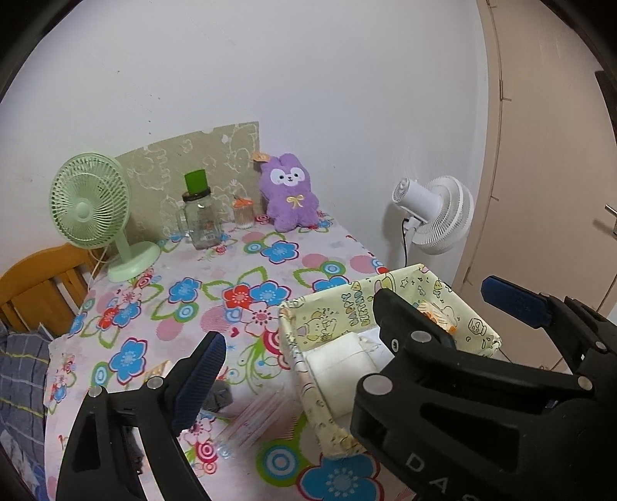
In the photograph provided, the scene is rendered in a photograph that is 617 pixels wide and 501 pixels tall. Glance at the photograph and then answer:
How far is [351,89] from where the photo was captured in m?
0.570

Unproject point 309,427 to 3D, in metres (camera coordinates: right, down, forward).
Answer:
(-0.001, 0.175, 0.219)

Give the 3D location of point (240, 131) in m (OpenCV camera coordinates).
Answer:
(-0.193, -0.375, 0.549)

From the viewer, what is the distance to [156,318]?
0.355 meters

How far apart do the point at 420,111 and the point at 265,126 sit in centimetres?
58.1

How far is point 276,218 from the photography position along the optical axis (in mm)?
586

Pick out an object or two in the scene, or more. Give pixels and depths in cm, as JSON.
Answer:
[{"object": "folded white cloth", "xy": [339, 358], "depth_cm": 25.4}]

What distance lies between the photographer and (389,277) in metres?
0.278

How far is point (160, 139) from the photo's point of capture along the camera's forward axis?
0.470 m

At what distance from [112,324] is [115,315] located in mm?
26

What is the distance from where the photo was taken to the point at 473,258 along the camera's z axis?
1.094 metres

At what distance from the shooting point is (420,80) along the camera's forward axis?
1.958 ft

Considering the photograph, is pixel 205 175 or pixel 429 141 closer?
pixel 205 175

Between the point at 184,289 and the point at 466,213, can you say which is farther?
the point at 466,213

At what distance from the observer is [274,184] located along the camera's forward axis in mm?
575

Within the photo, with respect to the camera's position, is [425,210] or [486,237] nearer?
[425,210]

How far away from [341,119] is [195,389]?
0.756 m
